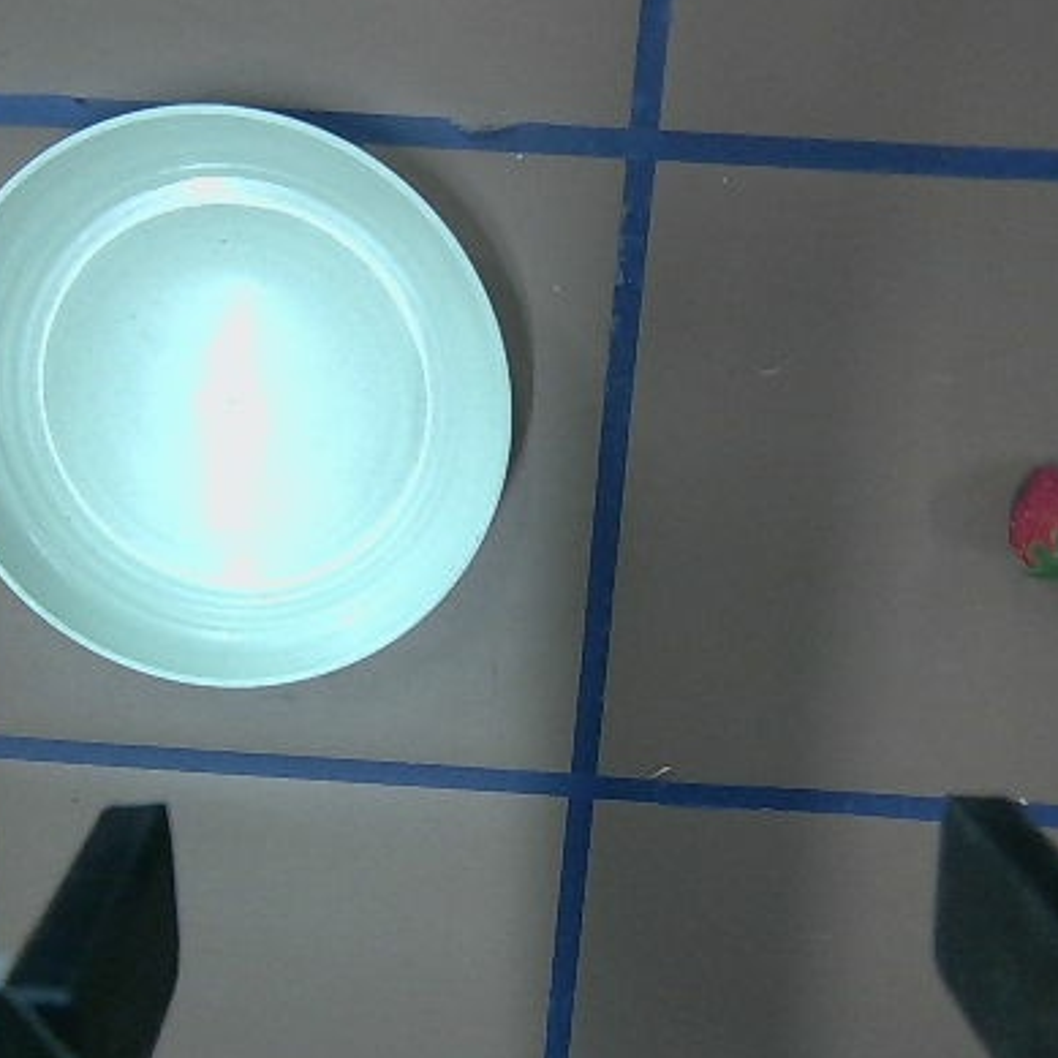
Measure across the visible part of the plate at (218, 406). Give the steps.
Physical size ≈ 19.9 cm
Edge pixels: (218, 107), (218, 684)
Apparent size = 684 - 107 = 577 px
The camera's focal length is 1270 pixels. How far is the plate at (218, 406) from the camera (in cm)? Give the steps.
Depth = focal length × physical size / apparent size = 1270 × 19.9 / 577 = 43.8 cm
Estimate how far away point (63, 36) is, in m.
0.422
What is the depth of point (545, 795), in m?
0.493
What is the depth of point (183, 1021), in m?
0.529
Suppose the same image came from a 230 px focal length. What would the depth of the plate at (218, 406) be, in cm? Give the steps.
Depth = focal length × physical size / apparent size = 230 × 19.9 / 577 = 7.9 cm
